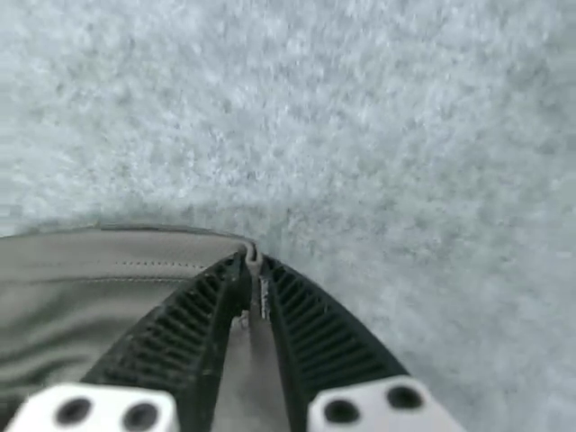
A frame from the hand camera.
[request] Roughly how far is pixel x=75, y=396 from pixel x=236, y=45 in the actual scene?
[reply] 117 mm.
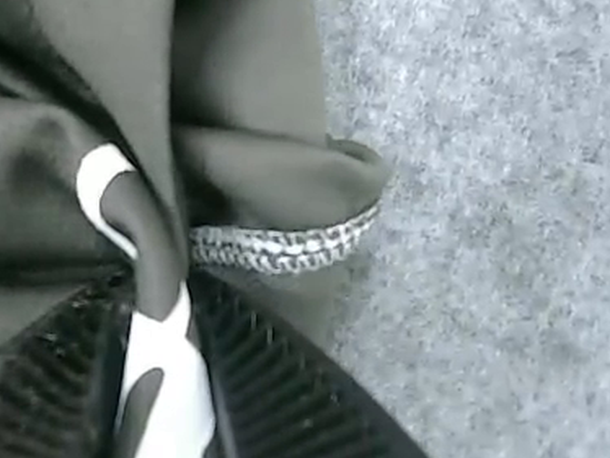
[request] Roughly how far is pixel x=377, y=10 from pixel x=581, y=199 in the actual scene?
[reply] 63 mm.
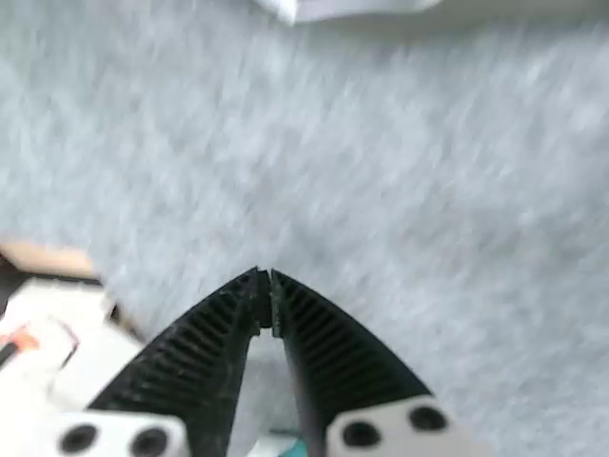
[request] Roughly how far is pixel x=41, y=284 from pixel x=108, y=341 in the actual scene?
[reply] 49 mm.
